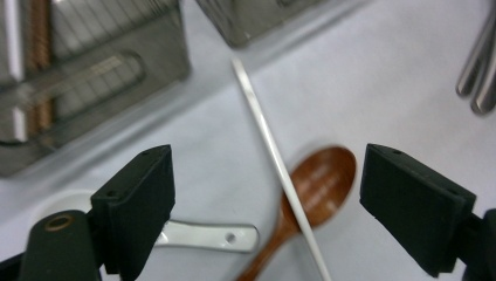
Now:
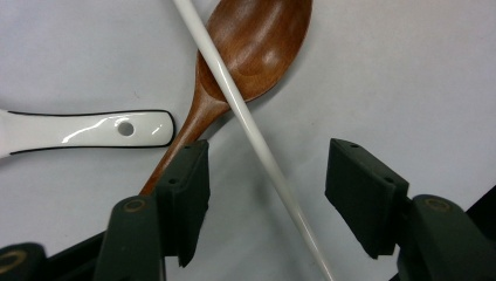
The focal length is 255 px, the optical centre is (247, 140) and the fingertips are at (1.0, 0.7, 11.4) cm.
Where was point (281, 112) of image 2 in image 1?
[330, 236]
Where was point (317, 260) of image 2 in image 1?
out of view
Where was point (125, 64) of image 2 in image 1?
[232, 191]
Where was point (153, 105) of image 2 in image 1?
[247, 222]
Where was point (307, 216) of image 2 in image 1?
out of view
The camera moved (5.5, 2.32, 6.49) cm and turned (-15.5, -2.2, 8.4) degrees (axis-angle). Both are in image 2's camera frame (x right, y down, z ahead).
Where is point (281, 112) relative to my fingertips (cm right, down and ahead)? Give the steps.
In image 1: (330, 236)
Lens distortion: small
With the camera's turn undone = (330, 236) rotated by (15.5, 2.2, -8.4) degrees = (344, 151)
Disparity in x = 344 - 281 = 63 px
Pixels from centre = 344 - 247 = 97 px
Depth = (focal length * move right - pixels from centre * move ahead) / disparity = (255 * 5.5 - 97 * 6.49) / 63 = (1402.5 - 629.53) / 63 = 772.97 / 63 = 12.3 cm
Right of the camera = (x - centre x) * depth / focal length = (281 - 247) * 12.3 / 255 = 1.6 cm
Down from the camera = (y - centre y) * depth / focal length = (112 - 140) * 12.3 / 255 = -1.4 cm
Offset = (right, down, depth) - fingertips = (1.6, -1.4, 12.3) - (1.0, 0.7, 11.4) = (0.6, -2.1, 0.9) cm
Between the fingers? maybe
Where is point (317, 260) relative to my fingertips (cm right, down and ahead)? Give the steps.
In image 1: out of view, so can't triangulate
Depth ≈ 12.8 cm
Right of the camera = (x - centre x) * depth / focal length = (317 - 247) * 12.8 / 255 = 3.5 cm
Down from the camera = (y - centre y) * depth / focal length = (260 - 140) * 12.8 / 255 = 6.0 cm
Offset = (right, down, depth) - fingertips = (3.5, 6.0, 12.8) - (1.0, 0.7, 11.4) = (2.5, 5.3, 1.4) cm
Between the fingers? no
